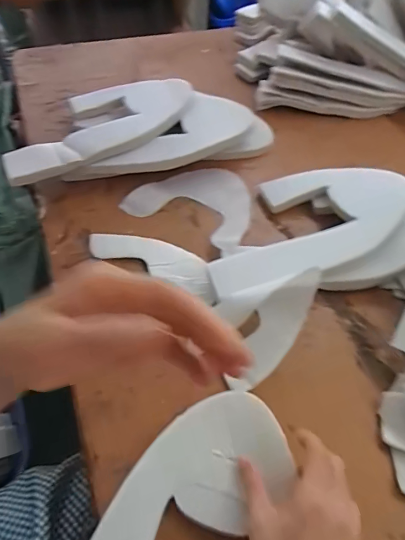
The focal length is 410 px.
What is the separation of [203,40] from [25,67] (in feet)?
1.373

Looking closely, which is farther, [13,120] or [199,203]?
[13,120]

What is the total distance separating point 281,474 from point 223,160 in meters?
0.476

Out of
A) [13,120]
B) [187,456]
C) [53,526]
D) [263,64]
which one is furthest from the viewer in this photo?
[263,64]

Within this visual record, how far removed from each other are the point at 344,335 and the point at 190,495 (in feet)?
0.834

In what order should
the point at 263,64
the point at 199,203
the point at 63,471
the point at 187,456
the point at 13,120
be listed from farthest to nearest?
the point at 263,64
the point at 13,120
the point at 199,203
the point at 63,471
the point at 187,456

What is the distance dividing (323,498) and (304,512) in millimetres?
20

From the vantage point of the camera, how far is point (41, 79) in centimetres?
80.1

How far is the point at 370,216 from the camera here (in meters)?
0.559

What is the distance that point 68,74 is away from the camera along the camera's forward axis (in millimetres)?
812

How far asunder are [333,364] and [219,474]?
18.3cm

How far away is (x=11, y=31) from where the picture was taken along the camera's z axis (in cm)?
200.7

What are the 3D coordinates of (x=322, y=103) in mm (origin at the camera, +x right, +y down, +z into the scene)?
(233, -328, 756)

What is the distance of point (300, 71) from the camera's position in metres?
0.743

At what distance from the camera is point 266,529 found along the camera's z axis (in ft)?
1.136

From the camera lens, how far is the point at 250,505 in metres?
0.368

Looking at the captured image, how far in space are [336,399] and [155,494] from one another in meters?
0.216

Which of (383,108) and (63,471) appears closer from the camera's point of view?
(63,471)

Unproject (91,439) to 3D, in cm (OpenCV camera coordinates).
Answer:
(-10.9, 16.2, 43.1)

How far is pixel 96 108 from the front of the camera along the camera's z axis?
702mm

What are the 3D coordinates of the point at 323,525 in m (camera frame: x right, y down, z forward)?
(0.094, 0.192, 0.338)

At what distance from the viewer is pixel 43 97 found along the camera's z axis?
773 millimetres

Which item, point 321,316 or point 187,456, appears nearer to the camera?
point 187,456
